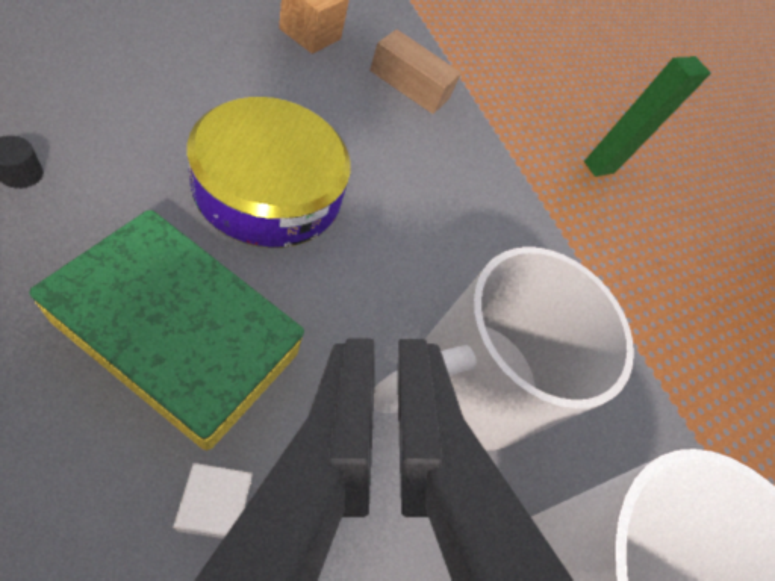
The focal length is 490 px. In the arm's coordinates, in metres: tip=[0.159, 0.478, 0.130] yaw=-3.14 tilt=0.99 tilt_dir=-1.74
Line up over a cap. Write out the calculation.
Cap: at (18, 162)
Spot straight below the gripper: (307, 468)
Gap right in the image ≈ -0.152 m
Gap up in the image ≈ 0.129 m
Image right, in the arm's axes = (cos(yaw), sin(yaw)) = (cos(-3.14), sin(-3.14)) = (-1.000, -0.002)
Image up, in the arm's axes = (-sin(yaw), cos(yaw)) = (0.002, -1.000)
Move = gap right * image right + gap up * image up = -0.152 * (-1.000, -0.002) + 0.129 * (0.002, -1.000) = (0.152, -0.129) m
Target = tip + move = (0.159, 0.478) + (0.152, -0.129) = (0.311, 0.349) m
Distance to move = sqrt(0.152^2 + (-0.129)^2) = 0.199 m
Already lined up (within 0.02 m)? 0.199 >= 0.02, so no
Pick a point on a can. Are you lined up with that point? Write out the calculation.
Can: at (267, 171)
Spot straight below the gripper: (307, 468)
Gap right in the image ≈ -0.037 m
Gap up in the image ≈ 0.136 m
Image right, in the arm's axes = (cos(yaw), sin(yaw)) = (cos(-3.14), sin(-3.14)) = (-1.000, -0.002)
Image up, in the arm's axes = (-sin(yaw), cos(yaw)) = (0.002, -1.000)
Move = gap right * image right + gap up * image up = -0.037 * (-1.000, -0.002) + 0.136 * (0.002, -1.000) = (0.037, -0.136) m
Target = tip + move = (0.159, 0.478) + (0.037, -0.136) = (0.196, 0.342) m
Distance to move = sqrt(0.037^2 + (-0.136)^2) = 0.141 m
Lined up (within 0.02 m)? 0.141 >= 0.02, so no
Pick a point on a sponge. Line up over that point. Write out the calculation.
Sponge: at (171, 326)
Spot straight below the gripper: (307, 468)
Gap right in the image ≈ -0.064 m
Gap up in the image ≈ 0.049 m
Image right, in the arm's axes = (cos(yaw), sin(yaw)) = (cos(-3.14), sin(-3.14)) = (-1.000, -0.002)
Image up, in the arm's axes = (-sin(yaw), cos(yaw)) = (0.002, -1.000)
Move = gap right * image right + gap up * image up = -0.064 * (-1.000, -0.002) + 0.049 * (0.002, -1.000) = (0.064, -0.049) m
Target = tip + move = (0.159, 0.478) + (0.064, -0.049) = (0.223, 0.429) m
Distance to move = sqrt(0.064^2 + (-0.049)^2) = 0.081 m
Already lined up (within 0.02 m)? 0.081 >= 0.02, so no
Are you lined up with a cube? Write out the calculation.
Cube: at (212, 501)
Spot straight below the gripper: (307, 468)
Gap right in the image ≈ -0.036 m
Gap up in the image ≈ -0.017 m
Image right, in the arm's axes = (cos(yaw), sin(yaw)) = (cos(-3.14), sin(-3.14)) = (-1.000, -0.002)
Image up, in the arm's axes = (-sin(yaw), cos(yaw)) = (0.002, -1.000)
Move = gap right * image right + gap up * image up = -0.036 * (-1.000, -0.002) + (-0.017) * (0.002, -1.000) = (0.036, 0.017) m
Target = tip + move = (0.159, 0.478) + (0.036, 0.017) = (0.195, 0.495) m
Distance to move = sqrt(0.036^2 + 0.017^2) = 0.040 m
Lined up (within 0.02 m)? 0.040 >= 0.02, so no
